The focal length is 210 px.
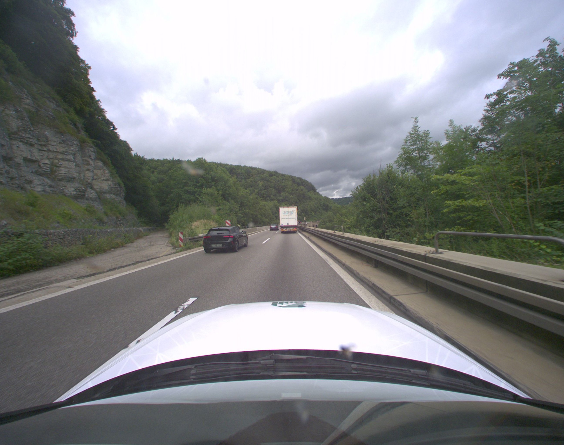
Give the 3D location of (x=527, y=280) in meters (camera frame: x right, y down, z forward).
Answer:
(2.58, 0.62, 2.25)

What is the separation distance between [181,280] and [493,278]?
21.7 ft

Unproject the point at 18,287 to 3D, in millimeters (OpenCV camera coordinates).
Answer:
(-7774, 1895, 6138)

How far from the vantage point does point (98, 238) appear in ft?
52.0

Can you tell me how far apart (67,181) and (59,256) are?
96.0 ft

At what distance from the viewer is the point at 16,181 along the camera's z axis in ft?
64.4

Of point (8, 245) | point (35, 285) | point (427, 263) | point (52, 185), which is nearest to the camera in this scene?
point (427, 263)

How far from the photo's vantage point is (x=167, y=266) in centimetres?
831

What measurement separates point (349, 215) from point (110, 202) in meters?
50.3

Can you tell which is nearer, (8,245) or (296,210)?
(8,245)

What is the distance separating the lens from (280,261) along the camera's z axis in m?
8.58

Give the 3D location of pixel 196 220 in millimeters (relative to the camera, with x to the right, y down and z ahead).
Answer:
(-11998, -141, 28234)

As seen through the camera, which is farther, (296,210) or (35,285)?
(296,210)

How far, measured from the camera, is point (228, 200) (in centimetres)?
5716

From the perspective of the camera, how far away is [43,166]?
2486 centimetres

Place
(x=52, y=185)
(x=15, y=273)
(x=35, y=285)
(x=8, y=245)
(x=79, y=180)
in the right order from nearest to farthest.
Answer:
(x=35, y=285)
(x=15, y=273)
(x=8, y=245)
(x=52, y=185)
(x=79, y=180)

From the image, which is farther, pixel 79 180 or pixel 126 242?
pixel 79 180

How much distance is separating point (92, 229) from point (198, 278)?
659 inches

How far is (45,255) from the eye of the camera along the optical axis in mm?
8903

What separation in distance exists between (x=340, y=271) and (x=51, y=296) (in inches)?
292

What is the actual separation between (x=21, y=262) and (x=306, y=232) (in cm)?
2549

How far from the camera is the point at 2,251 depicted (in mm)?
7039

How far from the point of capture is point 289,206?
29.4m
